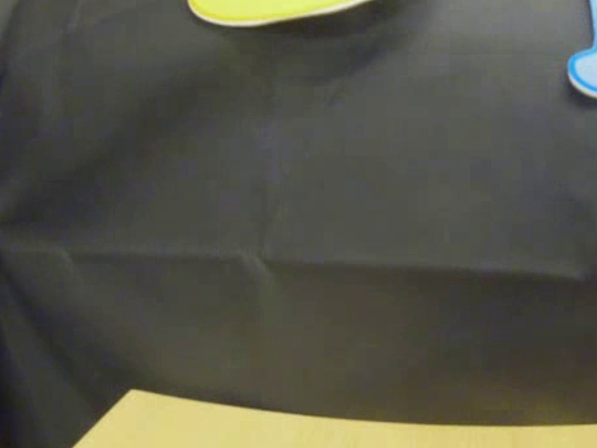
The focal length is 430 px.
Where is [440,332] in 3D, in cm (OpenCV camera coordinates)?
(13.5, 11.6, 36.8)

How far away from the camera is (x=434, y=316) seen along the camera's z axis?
1.211 ft

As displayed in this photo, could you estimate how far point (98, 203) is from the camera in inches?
21.24

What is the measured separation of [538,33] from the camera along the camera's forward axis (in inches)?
12.52

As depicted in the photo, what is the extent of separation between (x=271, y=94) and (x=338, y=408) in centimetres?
39.2

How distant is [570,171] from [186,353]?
486 millimetres

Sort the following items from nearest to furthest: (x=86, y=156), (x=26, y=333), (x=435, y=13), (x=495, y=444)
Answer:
(x=495, y=444) < (x=435, y=13) < (x=86, y=156) < (x=26, y=333)

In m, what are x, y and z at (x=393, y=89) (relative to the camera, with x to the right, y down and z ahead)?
(0.083, -0.149, 0.375)

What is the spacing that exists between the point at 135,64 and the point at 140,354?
449mm

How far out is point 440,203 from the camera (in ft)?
1.186

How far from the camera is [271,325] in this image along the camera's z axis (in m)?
0.438

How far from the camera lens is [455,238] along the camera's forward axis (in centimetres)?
35.7

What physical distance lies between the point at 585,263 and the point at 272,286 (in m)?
0.313

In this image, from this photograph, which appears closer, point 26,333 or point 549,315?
point 549,315

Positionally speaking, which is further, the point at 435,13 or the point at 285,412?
the point at 285,412

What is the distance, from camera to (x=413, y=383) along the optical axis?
384mm

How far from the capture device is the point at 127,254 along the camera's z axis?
0.519 metres
